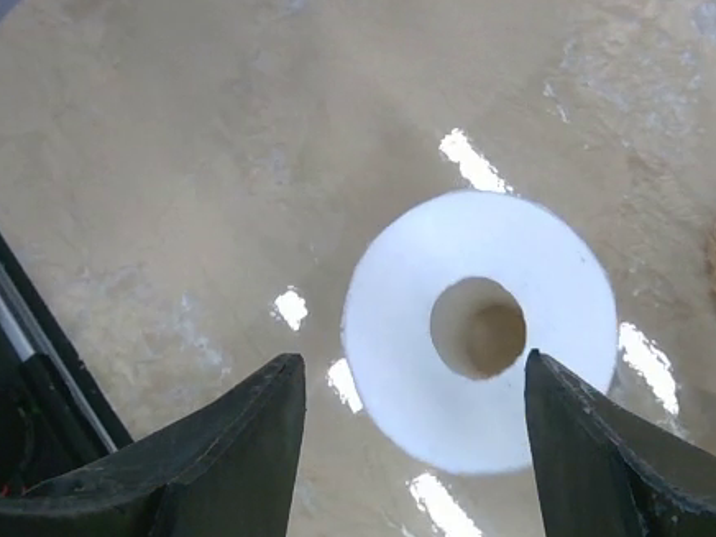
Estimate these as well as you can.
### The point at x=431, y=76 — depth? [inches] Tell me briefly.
Close to 15.3 inches.

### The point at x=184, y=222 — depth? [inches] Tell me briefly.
Close to 16.5 inches.

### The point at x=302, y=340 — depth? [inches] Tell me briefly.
Close to 15.2 inches.

